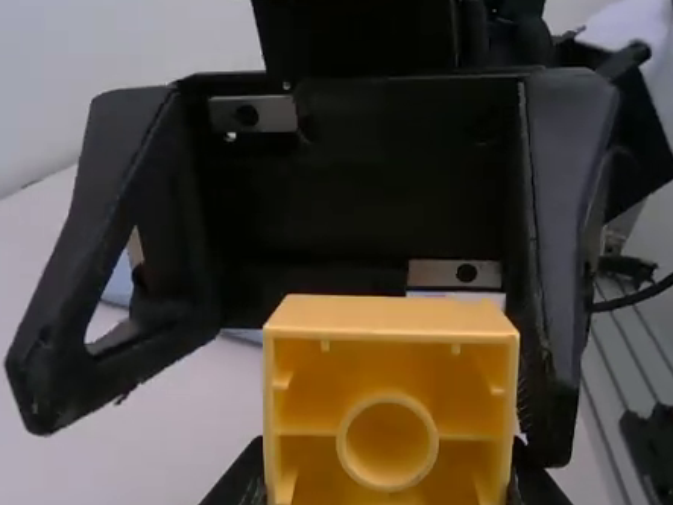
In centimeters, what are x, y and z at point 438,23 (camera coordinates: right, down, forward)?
(2.6, -5.8, 14.9)

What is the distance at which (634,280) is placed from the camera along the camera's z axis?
0.837 metres

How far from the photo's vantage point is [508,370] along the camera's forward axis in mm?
72

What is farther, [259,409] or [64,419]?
[259,409]

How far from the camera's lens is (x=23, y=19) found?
2.193 feet

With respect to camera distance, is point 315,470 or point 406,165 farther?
point 406,165

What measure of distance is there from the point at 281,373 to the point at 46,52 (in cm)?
77.0

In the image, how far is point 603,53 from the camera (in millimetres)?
236

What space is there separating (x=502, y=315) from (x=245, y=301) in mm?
97

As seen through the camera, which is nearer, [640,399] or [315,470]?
[315,470]

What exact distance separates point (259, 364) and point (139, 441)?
134mm

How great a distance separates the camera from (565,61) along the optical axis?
0.251 metres

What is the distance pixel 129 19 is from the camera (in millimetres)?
841

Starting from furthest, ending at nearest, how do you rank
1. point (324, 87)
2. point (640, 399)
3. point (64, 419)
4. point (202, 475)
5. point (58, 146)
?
point (58, 146) → point (640, 399) → point (202, 475) → point (324, 87) → point (64, 419)

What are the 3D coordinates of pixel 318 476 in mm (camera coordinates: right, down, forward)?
(-2, 29, 77)

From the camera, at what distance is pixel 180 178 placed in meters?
0.141

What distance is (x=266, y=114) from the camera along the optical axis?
0.492 feet

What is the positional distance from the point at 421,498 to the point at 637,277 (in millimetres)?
873

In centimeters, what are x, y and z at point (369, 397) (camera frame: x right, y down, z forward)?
(0.4, 1.8, 7.2)

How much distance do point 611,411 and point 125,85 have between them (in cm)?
77.7

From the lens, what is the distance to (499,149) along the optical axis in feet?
0.459

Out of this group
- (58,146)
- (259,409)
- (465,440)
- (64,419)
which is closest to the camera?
(465,440)

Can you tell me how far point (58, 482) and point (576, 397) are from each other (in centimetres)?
39.0
